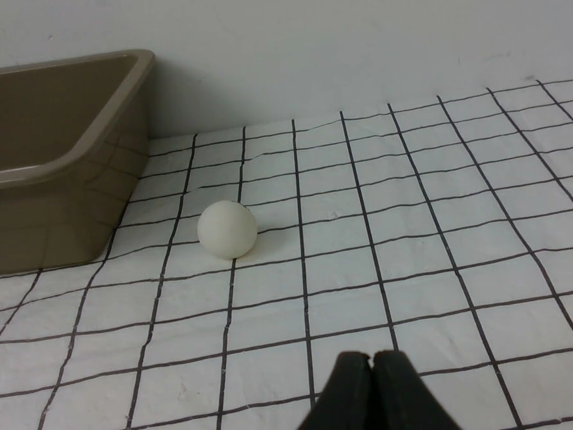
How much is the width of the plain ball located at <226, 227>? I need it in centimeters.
Close to 4.1 cm.
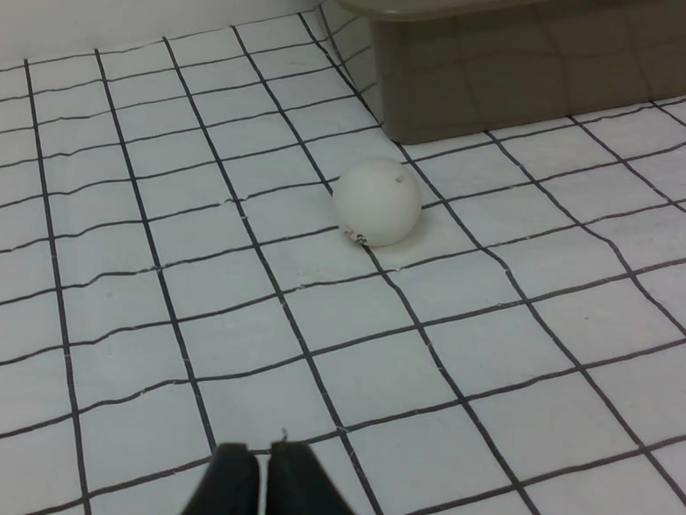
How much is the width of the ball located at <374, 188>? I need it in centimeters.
Close to 3.8 cm.
